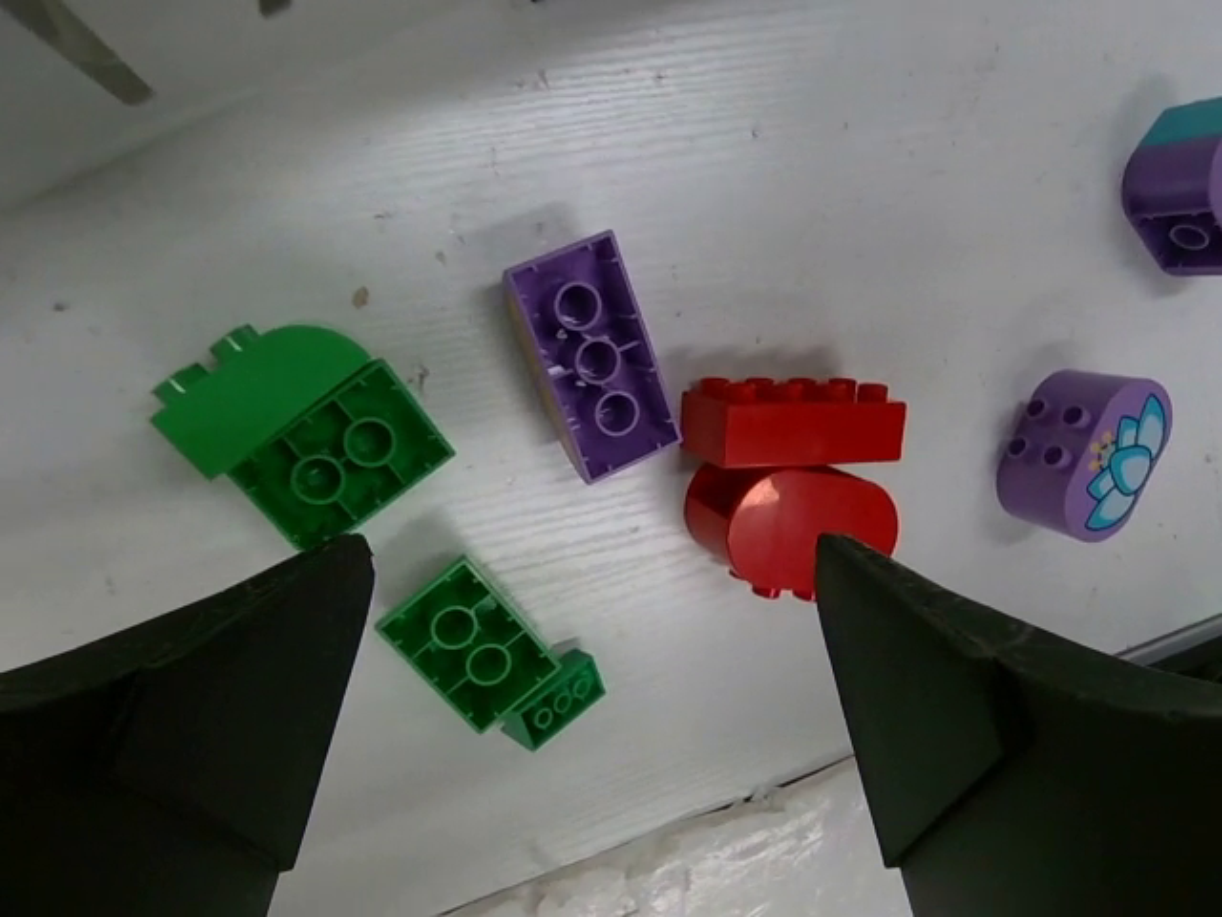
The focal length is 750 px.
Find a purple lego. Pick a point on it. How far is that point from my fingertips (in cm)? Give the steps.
Where the fingertips would meet: pixel (587, 550), depth ≈ 14.9 cm
Purple lego: pixel (575, 310), depth ≈ 20.8 cm
Ahead = object depth − fingertip depth = 20.8 − 14.9 = 5.9 cm
Right of the fingertips ≈ -0.5 cm
Down from the fingertips ≈ -6.0 cm
Total distance = √(ahead² + right² + down²) = √(5.9² + (-0.5)² + (-6.0)²) = 8.4 cm
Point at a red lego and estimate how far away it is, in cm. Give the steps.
Location: (757, 421)
Opposite edges: (794, 379), (794, 465)
Size in the image = 465 − 379 = 86 px
Real size ≈ 2.6 cm
Distance from the camera = focal length × real size ÷ size in the image = 750 × 2.6 ÷ 86 = 22.7 cm
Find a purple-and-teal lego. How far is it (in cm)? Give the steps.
Location: (1173, 176)
Opposite edges: (1171, 109), (1171, 274)
Size in the image = 274 − 109 = 165 px
Real size ≈ 6.1 cm
Distance from the camera = focal length × real size ÷ size in the image = 750 × 6.1 ÷ 165 = 27.7 cm
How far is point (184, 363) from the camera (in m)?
0.193
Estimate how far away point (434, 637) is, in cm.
21.1
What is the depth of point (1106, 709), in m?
0.061
